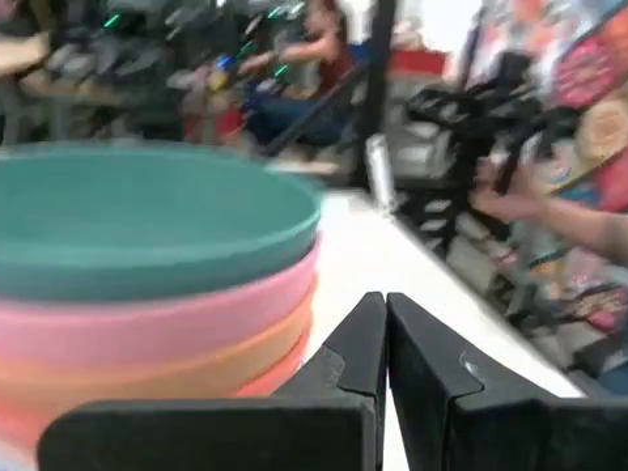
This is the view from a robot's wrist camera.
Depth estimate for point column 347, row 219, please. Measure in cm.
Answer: Estimated at 64.9 cm.
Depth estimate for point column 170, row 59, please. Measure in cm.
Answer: Estimated at 53.2 cm.
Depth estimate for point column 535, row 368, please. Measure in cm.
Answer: Estimated at 36.6 cm.
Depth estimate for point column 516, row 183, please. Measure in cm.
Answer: Estimated at 69.2 cm.
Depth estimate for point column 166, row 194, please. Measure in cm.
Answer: Estimated at 22.6 cm.
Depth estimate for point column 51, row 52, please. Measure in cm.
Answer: Estimated at 51.6 cm.
